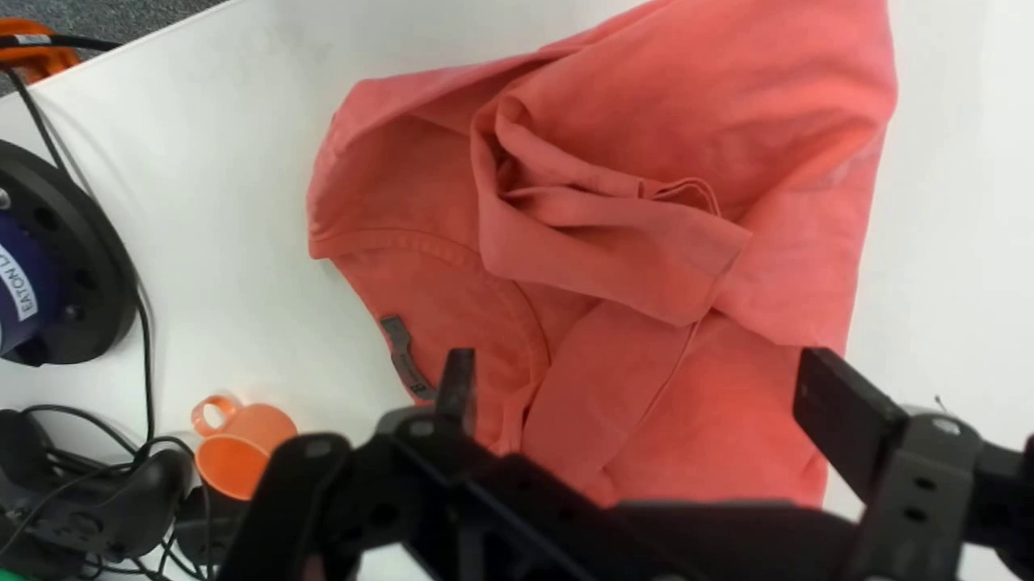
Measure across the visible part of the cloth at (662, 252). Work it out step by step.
Physical span ≈ 28.3 cm
Edges: (311, 252), (859, 252)
Span in the image = 859 - 311 = 548 px
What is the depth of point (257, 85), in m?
0.316
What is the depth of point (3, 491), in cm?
44.7
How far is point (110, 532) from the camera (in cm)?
44.7
